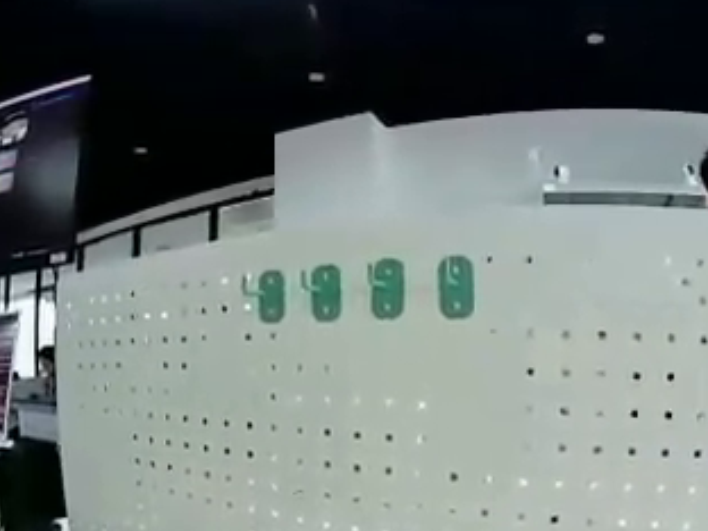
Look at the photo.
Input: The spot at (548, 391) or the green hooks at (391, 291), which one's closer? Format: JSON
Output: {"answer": "spot at (548, 391)"}
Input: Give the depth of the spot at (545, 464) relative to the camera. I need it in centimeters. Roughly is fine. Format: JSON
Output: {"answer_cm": 29}
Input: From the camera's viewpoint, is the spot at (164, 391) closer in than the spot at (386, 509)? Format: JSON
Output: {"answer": false}
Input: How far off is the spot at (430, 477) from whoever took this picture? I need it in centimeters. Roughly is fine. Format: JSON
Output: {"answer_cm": 32}
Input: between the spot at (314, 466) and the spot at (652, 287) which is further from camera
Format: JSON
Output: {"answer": "spot at (314, 466)"}
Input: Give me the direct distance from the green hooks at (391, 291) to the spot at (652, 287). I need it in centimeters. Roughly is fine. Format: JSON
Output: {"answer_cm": 19}
